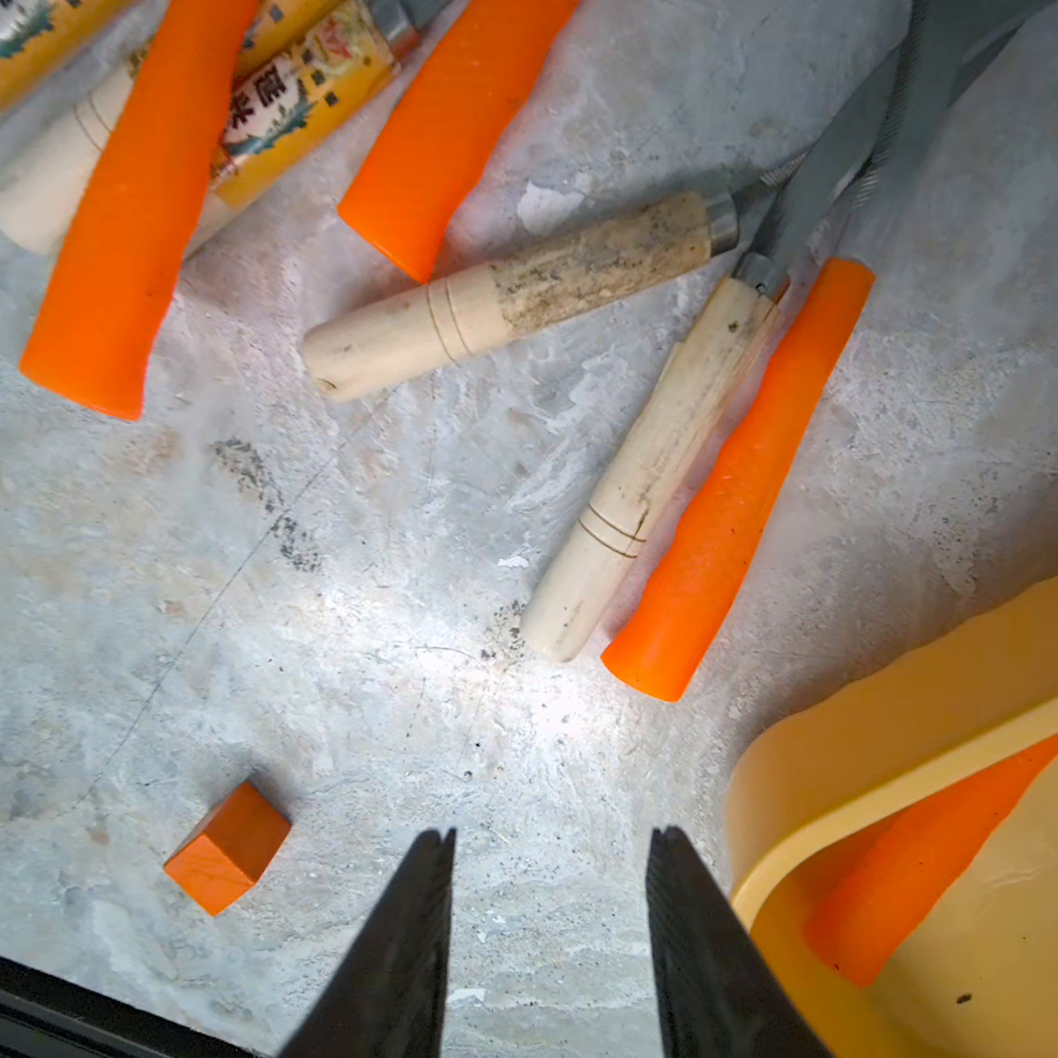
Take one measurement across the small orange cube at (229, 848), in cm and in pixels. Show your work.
Physical size ≈ 3.2 cm
Edges: (201, 821), (260, 877)
Size in the image = √((260 - 201)² + (877 - 821)²) = 81 px
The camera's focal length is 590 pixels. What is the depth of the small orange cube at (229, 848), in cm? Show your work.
Depth = focal length · physical size / size in the image = 590 · 3.2 / 81 = 23.3 cm
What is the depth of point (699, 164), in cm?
18.2
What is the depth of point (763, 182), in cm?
17.6
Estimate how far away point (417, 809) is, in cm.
25.5
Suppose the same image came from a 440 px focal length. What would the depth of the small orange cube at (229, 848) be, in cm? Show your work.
Depth = focal length · physical size / size in the image = 440 · 3.2 / 81 = 17.4 cm
